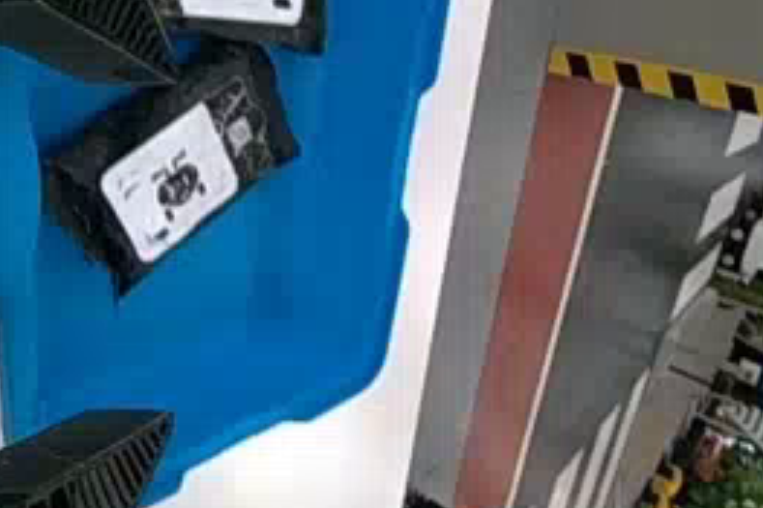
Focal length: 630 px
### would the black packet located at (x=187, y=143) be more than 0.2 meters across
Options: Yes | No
No

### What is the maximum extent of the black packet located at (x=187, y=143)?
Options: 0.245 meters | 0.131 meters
0.131 meters

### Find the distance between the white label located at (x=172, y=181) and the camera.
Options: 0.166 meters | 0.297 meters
0.297 meters

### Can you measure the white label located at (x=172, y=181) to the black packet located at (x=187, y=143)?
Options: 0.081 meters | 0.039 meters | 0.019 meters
0.019 meters

